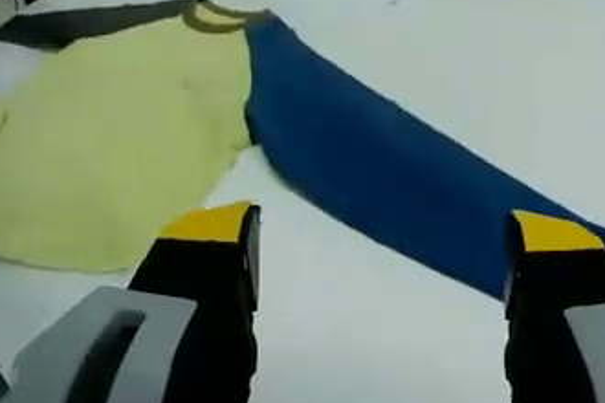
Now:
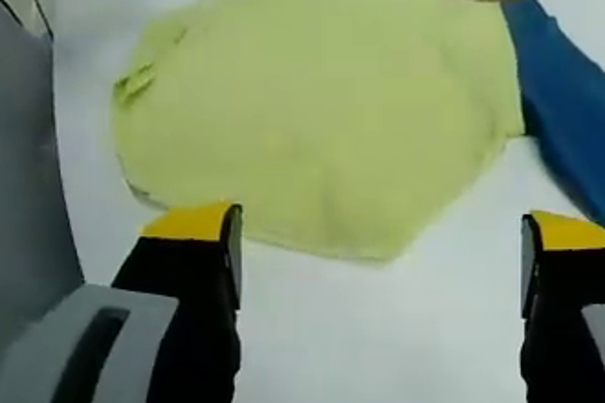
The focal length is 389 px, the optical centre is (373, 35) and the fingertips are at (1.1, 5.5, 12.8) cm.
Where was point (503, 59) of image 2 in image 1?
[241, 81]
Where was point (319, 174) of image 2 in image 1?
[102, 214]
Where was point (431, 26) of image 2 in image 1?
[185, 66]
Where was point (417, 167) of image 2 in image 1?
[166, 190]
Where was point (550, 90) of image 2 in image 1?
[280, 99]
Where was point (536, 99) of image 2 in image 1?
[261, 110]
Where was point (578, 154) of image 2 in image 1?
[300, 152]
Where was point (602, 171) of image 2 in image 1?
[325, 161]
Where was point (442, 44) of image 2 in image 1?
[192, 80]
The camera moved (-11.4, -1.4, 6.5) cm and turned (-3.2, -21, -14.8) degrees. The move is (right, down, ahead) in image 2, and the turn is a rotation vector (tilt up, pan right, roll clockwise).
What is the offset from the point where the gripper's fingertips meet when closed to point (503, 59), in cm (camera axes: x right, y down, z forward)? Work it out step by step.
Match in image 1: (241, 81)
Lens distortion: too large to triangulate
Estimated depth ≈ 33.8 cm
Right of the camera ≈ 11.7 cm
Down from the camera ≈ 2.2 cm
From the fingertips = (right, down, depth) - fingertips = (11.7, 2.2, 33.8) - (1.1, 5.5, 12.8) = (10.6, -3.3, 21.0) cm
Between the fingers? no
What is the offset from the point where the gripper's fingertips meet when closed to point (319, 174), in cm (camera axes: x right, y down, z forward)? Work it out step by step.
Match in image 1: (102, 214)
Lens distortion: too large to triangulate
Estimated depth ≈ 24.5 cm
Right of the camera ≈ -3.6 cm
Down from the camera ≈ 9.2 cm
From the fingertips = (right, down, depth) - fingertips = (-3.6, 9.2, 24.5) - (1.1, 5.5, 12.8) = (-4.7, 3.7, 11.7) cm
Between the fingers? no
